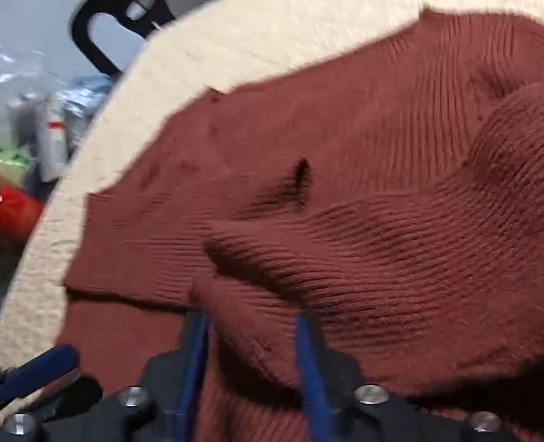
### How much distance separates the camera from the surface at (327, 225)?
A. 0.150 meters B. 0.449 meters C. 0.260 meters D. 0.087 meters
A.

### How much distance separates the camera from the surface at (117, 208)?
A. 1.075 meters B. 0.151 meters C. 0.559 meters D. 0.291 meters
D.

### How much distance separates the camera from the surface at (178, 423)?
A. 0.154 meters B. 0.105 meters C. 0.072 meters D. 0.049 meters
C.

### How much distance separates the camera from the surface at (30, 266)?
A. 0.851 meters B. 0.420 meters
B.

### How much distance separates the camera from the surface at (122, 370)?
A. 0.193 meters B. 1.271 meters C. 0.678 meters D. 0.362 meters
A.

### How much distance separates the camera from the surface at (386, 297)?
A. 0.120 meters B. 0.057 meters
A.

